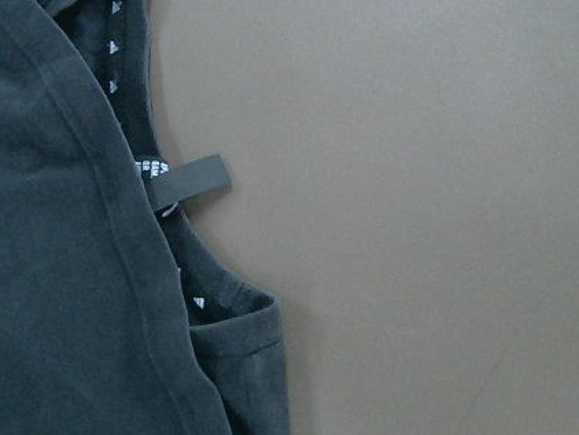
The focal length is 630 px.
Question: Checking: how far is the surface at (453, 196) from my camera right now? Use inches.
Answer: 10.4

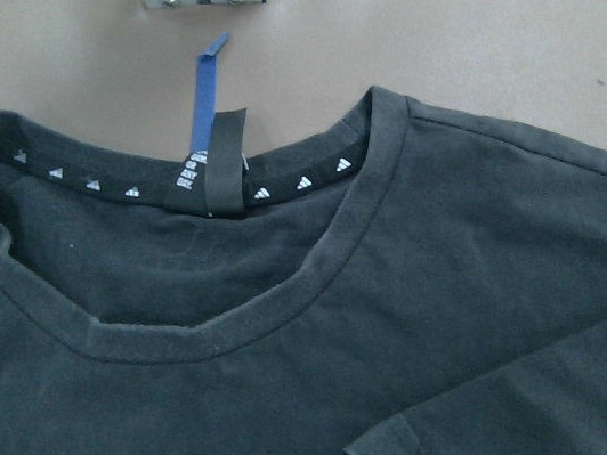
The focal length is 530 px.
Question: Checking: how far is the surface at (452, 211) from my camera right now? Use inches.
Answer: 8.7

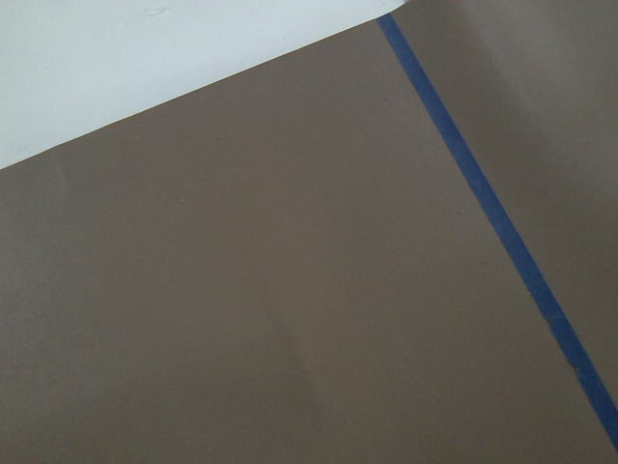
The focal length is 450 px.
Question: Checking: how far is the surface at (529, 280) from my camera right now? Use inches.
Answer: 9.4

